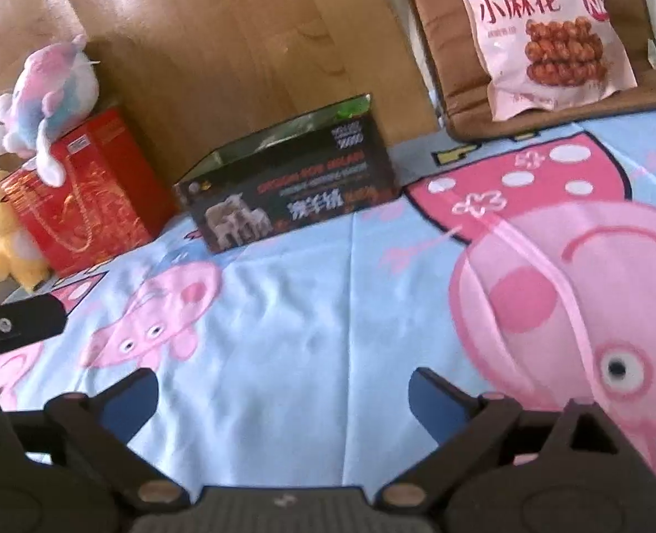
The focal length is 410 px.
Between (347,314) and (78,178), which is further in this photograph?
(78,178)

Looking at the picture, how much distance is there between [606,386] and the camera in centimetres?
14.8

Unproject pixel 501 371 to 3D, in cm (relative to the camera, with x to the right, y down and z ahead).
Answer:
(8.3, 4.9, 18.0)

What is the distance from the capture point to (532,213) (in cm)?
26.5

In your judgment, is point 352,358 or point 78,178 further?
point 78,178

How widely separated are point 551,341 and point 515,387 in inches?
1.24

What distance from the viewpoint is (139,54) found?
0.48m

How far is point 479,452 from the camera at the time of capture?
0.07 meters

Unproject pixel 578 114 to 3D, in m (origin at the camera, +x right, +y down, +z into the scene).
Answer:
(0.263, -0.155, 0.351)

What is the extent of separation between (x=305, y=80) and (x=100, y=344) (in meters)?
0.41

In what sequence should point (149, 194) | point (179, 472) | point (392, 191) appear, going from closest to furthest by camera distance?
point (179, 472), point (392, 191), point (149, 194)

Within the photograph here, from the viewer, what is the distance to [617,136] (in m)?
0.30

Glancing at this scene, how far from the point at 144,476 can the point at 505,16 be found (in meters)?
0.48

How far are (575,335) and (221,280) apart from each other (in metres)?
0.28

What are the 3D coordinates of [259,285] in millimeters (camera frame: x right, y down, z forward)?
(-54, 15, 319)

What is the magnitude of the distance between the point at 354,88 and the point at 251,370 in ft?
1.35

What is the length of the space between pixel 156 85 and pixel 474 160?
1.428 feet

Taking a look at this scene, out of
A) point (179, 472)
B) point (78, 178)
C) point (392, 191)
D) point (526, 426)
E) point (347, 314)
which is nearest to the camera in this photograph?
point (526, 426)

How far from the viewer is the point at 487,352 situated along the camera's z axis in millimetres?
192

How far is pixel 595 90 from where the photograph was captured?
0.37 metres

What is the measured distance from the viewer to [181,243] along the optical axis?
1.533 feet

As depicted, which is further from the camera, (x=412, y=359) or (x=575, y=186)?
(x=575, y=186)

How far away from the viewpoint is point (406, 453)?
0.17m
